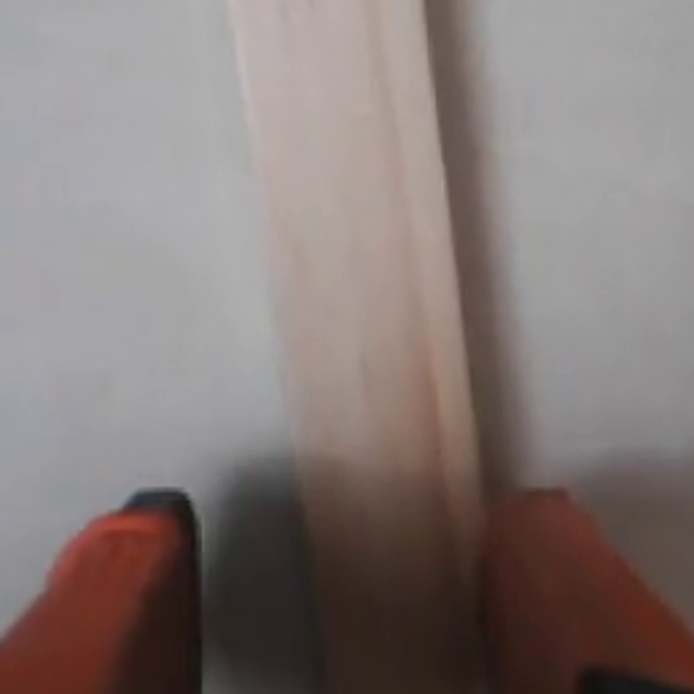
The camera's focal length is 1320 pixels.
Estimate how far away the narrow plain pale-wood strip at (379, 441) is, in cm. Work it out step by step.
Physical span ≈ 1.7 cm
Opposite edges: (298, 453), (477, 428)
Span in pixels = √((477 − 298)² + (453 − 428)²) = 181 px
Depth = focal length × physical span ÷ span in pixels = 1320 × 1.7 ÷ 181 = 12.4 cm
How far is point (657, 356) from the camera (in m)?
0.130
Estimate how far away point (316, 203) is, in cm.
12.5
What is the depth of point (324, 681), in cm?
13.0
